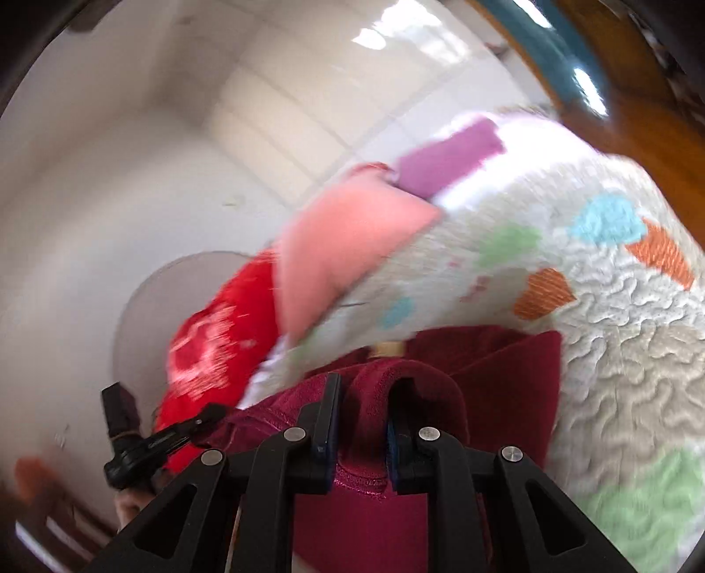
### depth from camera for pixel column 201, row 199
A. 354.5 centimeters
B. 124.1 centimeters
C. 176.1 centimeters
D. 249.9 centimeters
C

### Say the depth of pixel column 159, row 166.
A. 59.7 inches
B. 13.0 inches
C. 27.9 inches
A

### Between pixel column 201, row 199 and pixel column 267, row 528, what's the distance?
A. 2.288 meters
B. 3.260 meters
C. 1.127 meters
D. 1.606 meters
A

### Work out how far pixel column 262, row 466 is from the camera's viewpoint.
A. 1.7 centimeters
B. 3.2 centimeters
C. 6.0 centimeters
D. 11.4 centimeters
C

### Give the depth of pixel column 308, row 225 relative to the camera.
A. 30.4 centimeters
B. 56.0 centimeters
B

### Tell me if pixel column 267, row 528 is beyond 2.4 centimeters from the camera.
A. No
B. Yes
B

